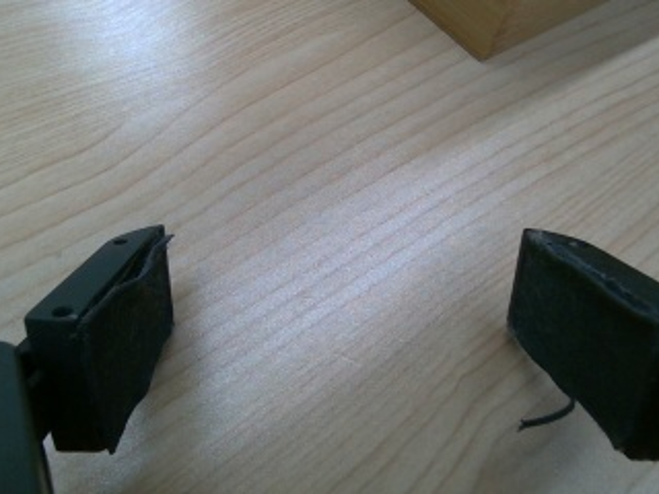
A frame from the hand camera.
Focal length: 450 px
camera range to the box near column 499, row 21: 14.2 cm
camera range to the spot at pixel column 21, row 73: 13.5 cm
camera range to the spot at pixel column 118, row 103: 13.3 cm
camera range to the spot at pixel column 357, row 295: 11.3 cm
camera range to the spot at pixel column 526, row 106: 14.6 cm
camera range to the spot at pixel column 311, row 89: 14.1 cm
